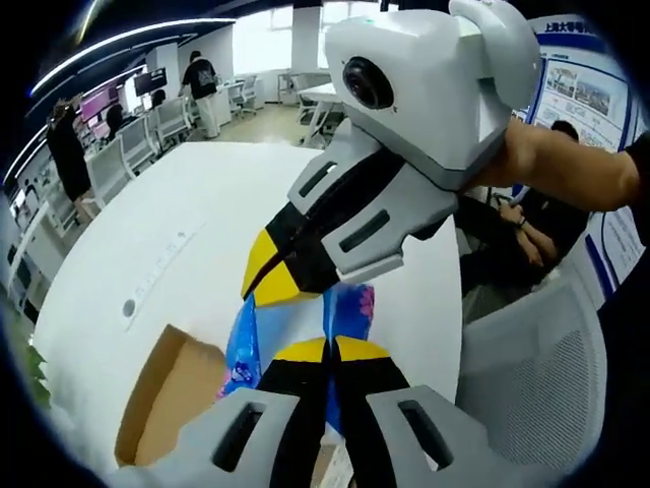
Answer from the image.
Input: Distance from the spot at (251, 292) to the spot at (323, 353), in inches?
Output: Roughly 2.4 in.
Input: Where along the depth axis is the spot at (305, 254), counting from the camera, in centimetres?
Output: Roughly 10.7 cm.
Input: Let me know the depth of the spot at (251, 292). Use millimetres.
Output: Roughly 123 mm.
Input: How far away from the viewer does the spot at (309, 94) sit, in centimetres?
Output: Roughly 171.9 cm.
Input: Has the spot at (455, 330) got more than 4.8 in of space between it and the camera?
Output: Yes.
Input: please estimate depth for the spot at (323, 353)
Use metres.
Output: Roughly 0.091 m.
